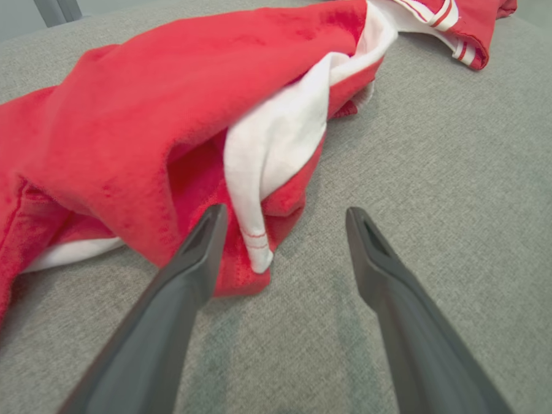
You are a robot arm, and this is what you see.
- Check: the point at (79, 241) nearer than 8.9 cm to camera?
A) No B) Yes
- A)
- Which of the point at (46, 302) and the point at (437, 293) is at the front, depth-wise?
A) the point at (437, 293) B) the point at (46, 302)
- B)
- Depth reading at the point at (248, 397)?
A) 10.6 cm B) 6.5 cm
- A)
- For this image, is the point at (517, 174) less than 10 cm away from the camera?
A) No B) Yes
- A)
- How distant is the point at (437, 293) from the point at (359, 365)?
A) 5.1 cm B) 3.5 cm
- A)
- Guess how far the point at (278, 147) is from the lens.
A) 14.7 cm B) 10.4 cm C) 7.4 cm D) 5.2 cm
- B)
